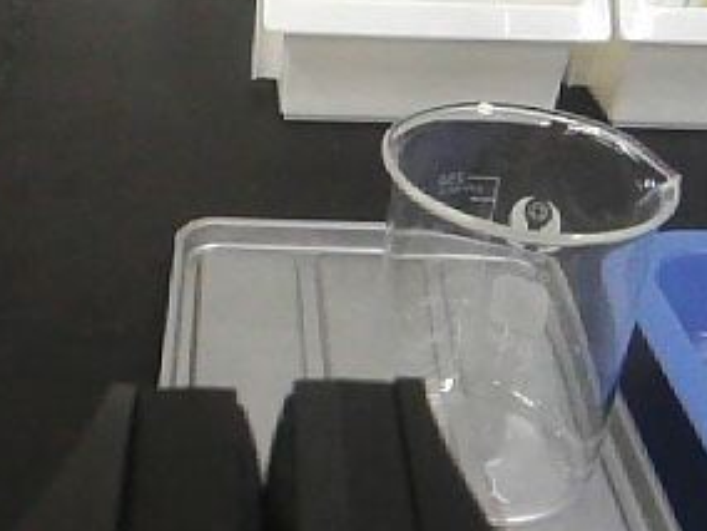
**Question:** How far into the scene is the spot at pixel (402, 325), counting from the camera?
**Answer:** That's 13.4 inches.

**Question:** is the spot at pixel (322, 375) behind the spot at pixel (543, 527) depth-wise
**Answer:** Yes

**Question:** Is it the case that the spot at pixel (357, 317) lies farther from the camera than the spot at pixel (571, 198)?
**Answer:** Yes

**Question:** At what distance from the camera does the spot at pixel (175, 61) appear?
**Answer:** Roughly 24.6 inches.

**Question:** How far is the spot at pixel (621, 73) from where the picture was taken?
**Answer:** 22.7 inches.

